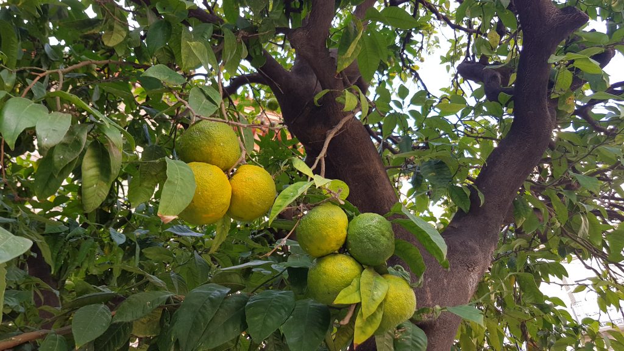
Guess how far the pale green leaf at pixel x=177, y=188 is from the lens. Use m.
0.574 m
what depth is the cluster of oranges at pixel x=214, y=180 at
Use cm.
65.5 cm
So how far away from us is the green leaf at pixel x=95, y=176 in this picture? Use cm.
65.2 cm
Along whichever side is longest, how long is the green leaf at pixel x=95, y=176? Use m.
0.081 m
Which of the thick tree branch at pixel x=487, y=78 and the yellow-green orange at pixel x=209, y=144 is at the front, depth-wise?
The yellow-green orange
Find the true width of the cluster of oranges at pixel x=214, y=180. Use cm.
11.0 cm
